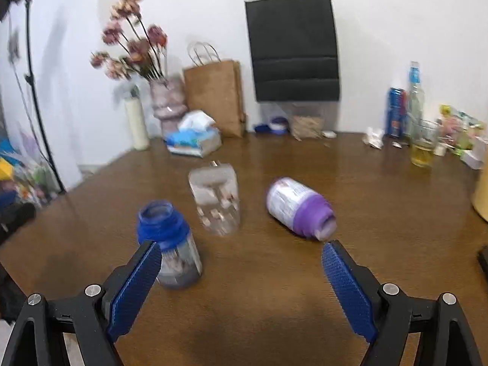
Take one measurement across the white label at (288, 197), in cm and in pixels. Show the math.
Real span ≈ 5.9 cm
Endpoints: (276, 217), (298, 182)
Span in the image = √((298 - 276)² + (217 - 182)²) = 41 px
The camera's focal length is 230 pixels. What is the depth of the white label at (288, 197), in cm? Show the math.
Depth = focal length · real span / span in the image = 230 · 5.9 / 41 = 33.1 cm
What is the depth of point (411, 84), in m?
0.558
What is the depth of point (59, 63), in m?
0.924
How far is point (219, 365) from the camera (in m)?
0.162
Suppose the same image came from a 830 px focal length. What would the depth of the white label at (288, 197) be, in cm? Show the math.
Depth = focal length · real span / span in the image = 830 · 5.9 / 41 = 119.4 cm
